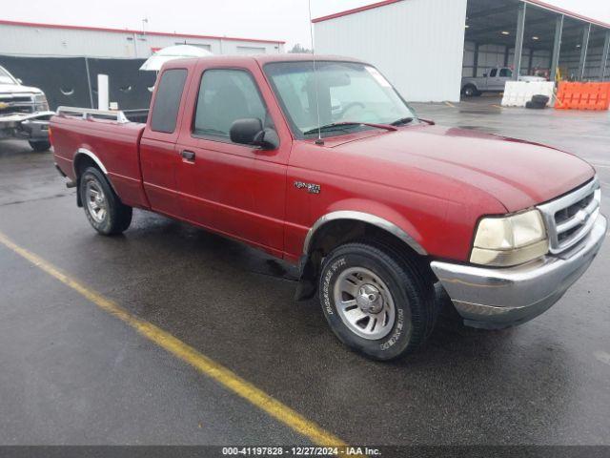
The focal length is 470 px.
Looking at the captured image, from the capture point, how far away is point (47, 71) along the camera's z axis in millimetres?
16516

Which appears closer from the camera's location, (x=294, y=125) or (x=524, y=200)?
(x=524, y=200)

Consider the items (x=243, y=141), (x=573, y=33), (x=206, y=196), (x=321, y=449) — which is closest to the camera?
(x=321, y=449)

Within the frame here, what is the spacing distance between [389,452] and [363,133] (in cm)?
217

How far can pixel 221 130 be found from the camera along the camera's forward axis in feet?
12.6

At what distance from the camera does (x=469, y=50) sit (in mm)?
42750

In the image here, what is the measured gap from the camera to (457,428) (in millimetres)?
2514

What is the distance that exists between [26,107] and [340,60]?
10.1m

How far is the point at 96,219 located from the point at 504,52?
50.8 metres

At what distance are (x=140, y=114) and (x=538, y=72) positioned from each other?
138ft

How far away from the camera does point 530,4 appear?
1137 inches

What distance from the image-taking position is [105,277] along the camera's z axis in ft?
14.6

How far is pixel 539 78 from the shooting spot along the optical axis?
30312mm

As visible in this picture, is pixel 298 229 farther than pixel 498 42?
No

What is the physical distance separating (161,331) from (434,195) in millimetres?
2180

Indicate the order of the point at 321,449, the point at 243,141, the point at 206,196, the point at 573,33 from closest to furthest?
the point at 321,449, the point at 243,141, the point at 206,196, the point at 573,33

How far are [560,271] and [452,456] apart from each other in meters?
1.15

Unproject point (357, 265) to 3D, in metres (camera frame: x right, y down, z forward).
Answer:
(0.33, 0.23, 2.97)

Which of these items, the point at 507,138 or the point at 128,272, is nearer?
the point at 507,138

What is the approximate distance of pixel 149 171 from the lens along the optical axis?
14.8 feet

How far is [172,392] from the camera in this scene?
9.21 ft

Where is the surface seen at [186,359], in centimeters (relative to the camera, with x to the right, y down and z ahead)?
(-79, 86, 314)

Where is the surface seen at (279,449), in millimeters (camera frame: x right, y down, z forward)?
(-127, 1107, 2381)
